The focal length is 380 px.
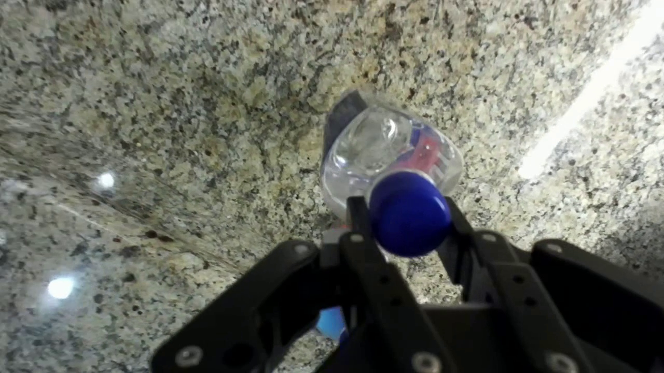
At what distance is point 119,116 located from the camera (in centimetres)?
38.0

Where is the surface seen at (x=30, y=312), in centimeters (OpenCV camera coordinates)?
(-25.5, 10.6, 32.1)

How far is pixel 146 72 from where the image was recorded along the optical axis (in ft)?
1.200

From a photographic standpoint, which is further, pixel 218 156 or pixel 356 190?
pixel 218 156

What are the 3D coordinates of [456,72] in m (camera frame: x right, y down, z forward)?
(0.115, -0.109, 0.360)

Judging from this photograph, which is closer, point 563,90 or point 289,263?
point 289,263

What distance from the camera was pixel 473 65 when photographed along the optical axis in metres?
0.357

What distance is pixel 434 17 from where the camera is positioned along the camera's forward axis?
34.4 centimetres

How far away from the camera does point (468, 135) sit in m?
0.380

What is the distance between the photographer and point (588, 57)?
35.3 centimetres

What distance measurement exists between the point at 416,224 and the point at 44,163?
1.093 feet

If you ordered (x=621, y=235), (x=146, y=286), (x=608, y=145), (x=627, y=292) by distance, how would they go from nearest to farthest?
(x=627, y=292) → (x=146, y=286) → (x=608, y=145) → (x=621, y=235)

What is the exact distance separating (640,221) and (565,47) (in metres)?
0.210

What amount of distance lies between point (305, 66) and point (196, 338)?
31.3 cm

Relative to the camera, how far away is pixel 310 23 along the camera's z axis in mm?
348

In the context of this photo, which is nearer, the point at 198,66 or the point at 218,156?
the point at 198,66

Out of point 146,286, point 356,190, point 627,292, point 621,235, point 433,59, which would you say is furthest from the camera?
point 621,235

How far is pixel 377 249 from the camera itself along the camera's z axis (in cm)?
12.5

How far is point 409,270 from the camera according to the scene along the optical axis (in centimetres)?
43.3

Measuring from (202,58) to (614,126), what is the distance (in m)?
0.405

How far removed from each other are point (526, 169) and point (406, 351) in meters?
0.371

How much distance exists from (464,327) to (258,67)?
1.070ft

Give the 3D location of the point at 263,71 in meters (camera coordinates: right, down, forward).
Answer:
(-0.067, -0.111, 0.363)
